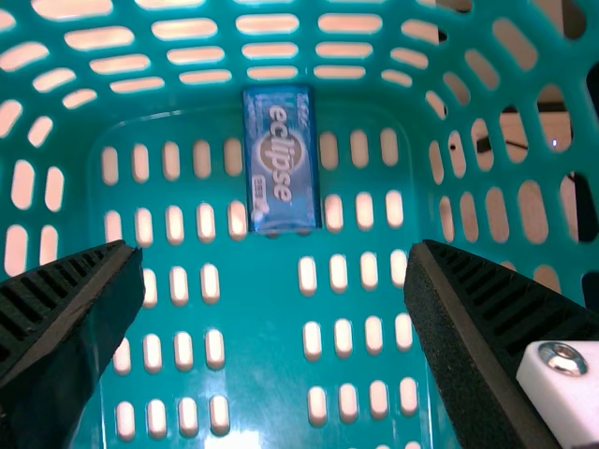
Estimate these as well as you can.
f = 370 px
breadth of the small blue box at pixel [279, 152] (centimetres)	3.7
